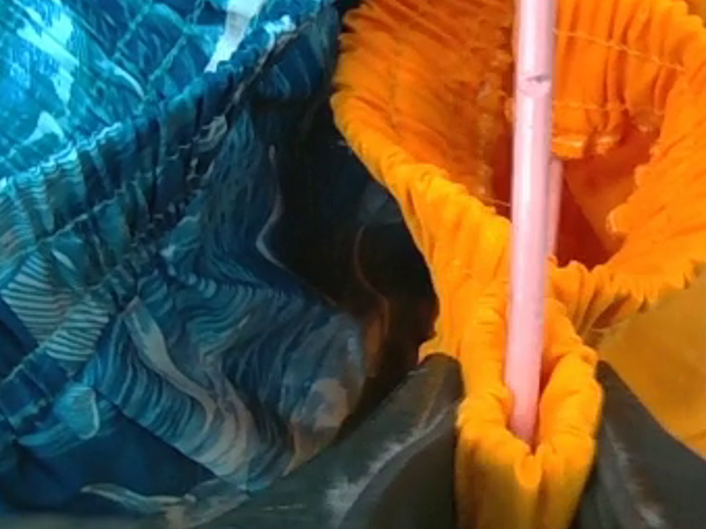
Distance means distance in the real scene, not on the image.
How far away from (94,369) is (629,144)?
4.10 inches

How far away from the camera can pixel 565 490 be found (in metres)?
0.096

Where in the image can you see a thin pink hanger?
(534,78)

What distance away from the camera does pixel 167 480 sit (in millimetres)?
192

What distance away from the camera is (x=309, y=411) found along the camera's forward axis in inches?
9.15

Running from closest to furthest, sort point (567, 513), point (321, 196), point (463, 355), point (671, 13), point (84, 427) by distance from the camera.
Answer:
point (567, 513) → point (463, 355) → point (671, 13) → point (84, 427) → point (321, 196)

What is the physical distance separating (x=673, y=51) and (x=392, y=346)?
0.464 ft

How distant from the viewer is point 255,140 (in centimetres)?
21.0

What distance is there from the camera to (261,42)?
0.513 feet

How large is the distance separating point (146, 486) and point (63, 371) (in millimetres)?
35

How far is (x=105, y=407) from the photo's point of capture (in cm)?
17.5

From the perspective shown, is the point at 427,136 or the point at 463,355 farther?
the point at 427,136

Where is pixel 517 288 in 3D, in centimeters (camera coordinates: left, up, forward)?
(-2.1, -0.3, 11.3)

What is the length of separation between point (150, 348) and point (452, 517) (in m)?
0.106

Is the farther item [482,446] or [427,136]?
[427,136]

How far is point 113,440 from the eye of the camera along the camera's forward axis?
0.178 meters

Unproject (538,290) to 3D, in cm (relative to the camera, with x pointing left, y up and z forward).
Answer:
(-2.4, -0.3, 11.2)

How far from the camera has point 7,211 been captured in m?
0.146
